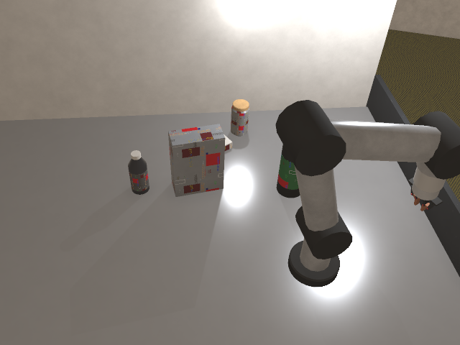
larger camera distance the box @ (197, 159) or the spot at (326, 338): The box @ (197, 159)
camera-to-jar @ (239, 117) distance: 1.7 metres
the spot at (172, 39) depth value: 1.7 metres
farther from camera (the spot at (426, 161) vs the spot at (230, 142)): The spot at (230, 142)
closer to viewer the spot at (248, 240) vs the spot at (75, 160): The spot at (248, 240)
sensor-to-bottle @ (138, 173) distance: 1.4 metres
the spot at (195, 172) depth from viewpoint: 1.5 metres
